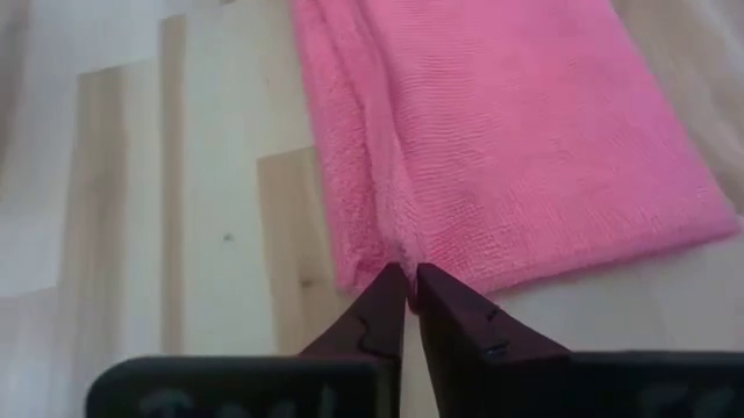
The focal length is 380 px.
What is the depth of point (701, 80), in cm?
16.1
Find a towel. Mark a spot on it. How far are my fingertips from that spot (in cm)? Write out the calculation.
Where the fingertips would meet: at (409, 275), depth ≈ 10.9 cm
Towel: at (515, 170), depth ≈ 14.8 cm
Forward = object depth − fingertip depth = 14.8 − 10.9 = 3.9 cm
Right of the fingertips ≈ 4.5 cm
Down from the fingertips ≈ -3.5 cm
Total distance = √(forward² + right² + down²) = √(3.9² + 4.5² + (-3.5)²) = 6.9 cm
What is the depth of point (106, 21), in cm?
20.2
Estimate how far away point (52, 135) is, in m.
0.18
